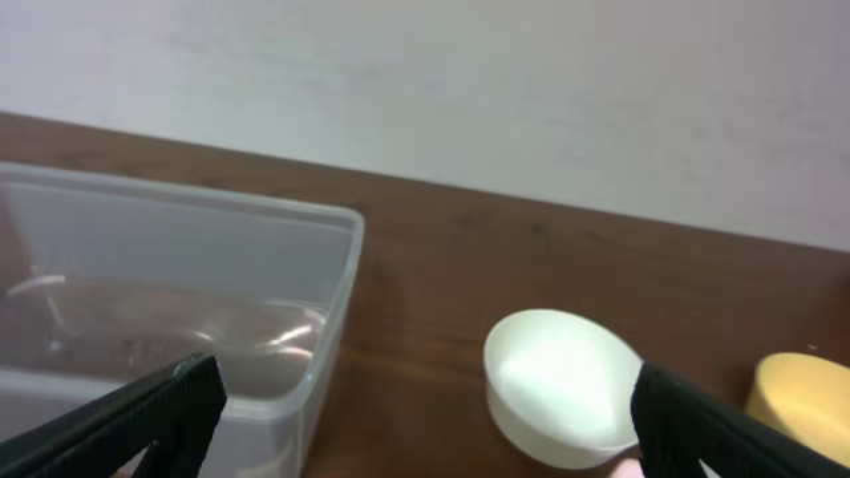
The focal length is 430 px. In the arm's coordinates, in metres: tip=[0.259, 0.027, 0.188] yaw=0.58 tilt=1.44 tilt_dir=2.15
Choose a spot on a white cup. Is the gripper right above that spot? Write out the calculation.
White cup: at (562, 365)
Spot straight below the gripper: below the image
Error right in the image ~ 0.129 m
Error up in the image ~ 0.187 m
Image right, in the arm's axes = (cos(yaw), sin(yaw)) = (cos(0.58), sin(0.58)) = (0.836, 0.548)
Image up, in the arm's axes = (-sin(yaw), cos(yaw)) = (-0.548, 0.836)
Move = error right * image right + error up * image up = 0.129 * (0.836, 0.548) + 0.187 * (-0.548, 0.836) = (0.005, 0.227) m
New position = tip + move = (0.259, 0.027) + (0.005, 0.227) = (0.264, 0.254) m
Distance to move = sqrt(0.005**2 + 0.227**2) = 0.227 m
Lined up (within 0.02 m)? 0.227 >= 0.02, so no
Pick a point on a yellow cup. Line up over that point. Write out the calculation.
Yellow cup: at (798, 402)
Spot straight below the gripper: below the image
Error right in the image ~ 0.326 m
Error up in the image ~ 0.170 m
Image right, in the arm's axes = (cos(yaw), sin(yaw)) = (cos(0.58), sin(0.58)) = (0.836, 0.548)
Image up, in the arm's axes = (-sin(yaw), cos(yaw)) = (-0.548, 0.836)
Move = error right * image right + error up * image up = 0.326 * (0.836, 0.548) + 0.170 * (-0.548, 0.836) = (0.179, 0.321) m
New position = tip + move = (0.259, 0.027) + (0.179, 0.321) = (0.438, 0.348) m
Distance to move = sqrt(0.179**2 + 0.321**2) = 0.368 m
Lined up before moving (within 0.02 m)? 0.368 >= 0.02, so no
